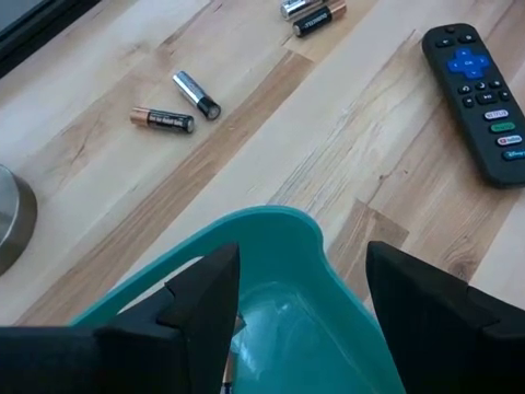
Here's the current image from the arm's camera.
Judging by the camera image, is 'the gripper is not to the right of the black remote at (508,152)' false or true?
True.
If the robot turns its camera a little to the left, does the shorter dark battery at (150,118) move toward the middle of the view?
Yes.
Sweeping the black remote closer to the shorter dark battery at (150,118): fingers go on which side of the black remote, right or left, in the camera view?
Right.
